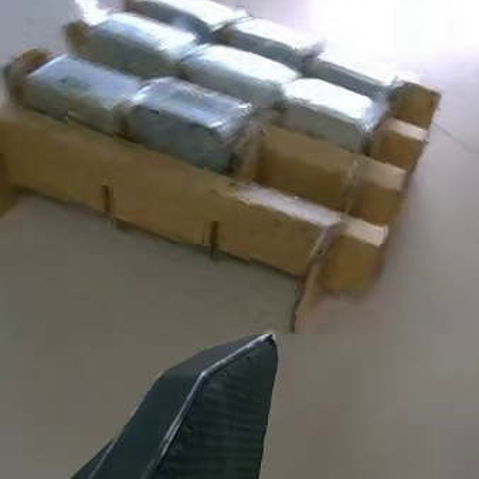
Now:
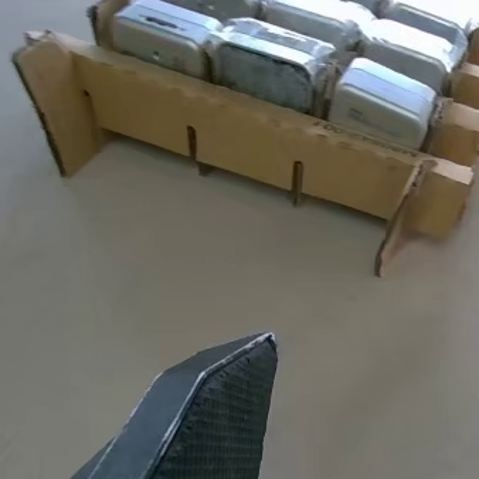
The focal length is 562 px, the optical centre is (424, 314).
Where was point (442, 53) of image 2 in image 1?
[364, 112]
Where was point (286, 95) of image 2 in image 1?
[203, 156]
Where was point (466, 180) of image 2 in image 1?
[378, 241]
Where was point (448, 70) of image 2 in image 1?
[368, 129]
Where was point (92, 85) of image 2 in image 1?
[3, 143]
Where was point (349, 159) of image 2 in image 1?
[264, 219]
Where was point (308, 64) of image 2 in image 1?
[222, 126]
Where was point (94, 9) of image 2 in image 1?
[7, 68]
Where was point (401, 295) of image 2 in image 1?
[314, 353]
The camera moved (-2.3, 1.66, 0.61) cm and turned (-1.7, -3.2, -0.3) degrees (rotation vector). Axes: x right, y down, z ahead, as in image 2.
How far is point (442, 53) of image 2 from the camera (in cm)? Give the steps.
In image 1: (364, 112)
Lens distortion: small
With the camera's turn undone = (364, 112) rotated by (1.7, 3.2, 0.3) degrees = (396, 94)
Shift in x = 396 − 442 = -46 px
Pixels from centre = 396 − 424 = -28 px
Depth = (focal length × move right − pixels from centre × move ahead) / shift = (562 × (-2.3) − (-28) × 0.61) / (-46) = (-1292.6 − (-17.08)) / (-46) = -1275.52 / (-46) = 27.7 cm
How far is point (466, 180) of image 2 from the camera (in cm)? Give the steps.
In image 1: (378, 241)
Lens distortion: small
With the camera's turn undone = (378, 241) rotated by (1.7, 3.2, 0.3) degrees = (410, 224)
Shift in x = 410 − 466 = -56 px
Pixels from centre = 410 − 424 = -14 px
Depth = (focal length × move right − pixels from centre × move ahead) / shift = (562 × (-2.3) − (-14) × 0.61) / (-56) = (-1292.6 − (-8.54)) / (-56) = -1284.06 / (-56) = 22.9 cm
